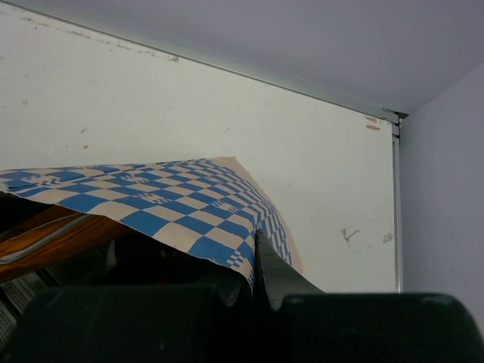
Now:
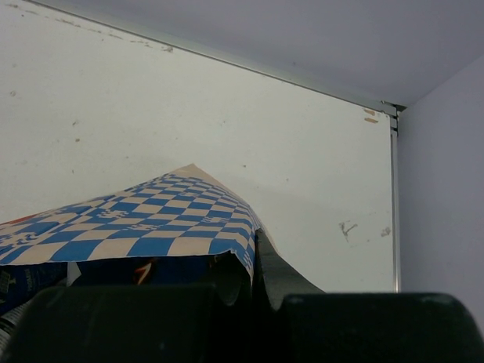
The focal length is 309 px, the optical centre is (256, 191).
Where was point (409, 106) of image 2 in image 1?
[411, 113]
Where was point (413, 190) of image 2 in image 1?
[415, 196]
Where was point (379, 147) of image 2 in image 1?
[381, 153]
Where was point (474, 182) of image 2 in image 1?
[475, 188]
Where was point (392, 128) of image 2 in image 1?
[394, 135]
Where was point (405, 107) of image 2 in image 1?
[407, 115]
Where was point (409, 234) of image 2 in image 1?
[412, 241]
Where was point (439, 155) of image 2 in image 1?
[441, 162]
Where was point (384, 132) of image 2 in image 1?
[386, 139]
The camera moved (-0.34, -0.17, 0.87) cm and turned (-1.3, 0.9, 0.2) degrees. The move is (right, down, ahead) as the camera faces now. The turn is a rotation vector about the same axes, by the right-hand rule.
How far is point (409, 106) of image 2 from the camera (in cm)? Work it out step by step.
Match in image 1: (411, 113)
Lens distortion: small
Corrected for the turn = (411, 113) rotated by (1.3, -0.9, -0.2) degrees = (406, 106)
Shift in x = 406 − 409 = -3 px, too small to triangulate
Estimated depth ≈ 64.8 cm
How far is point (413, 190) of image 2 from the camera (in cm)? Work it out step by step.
Match in image 1: (415, 196)
Lens distortion: small
Corrected for the turn = (415, 196) rotated by (1.3, -0.9, -0.2) degrees = (409, 188)
Shift in x = 409 − 413 = -4 px, too small to triangulate
Estimated depth ≈ 58.6 cm
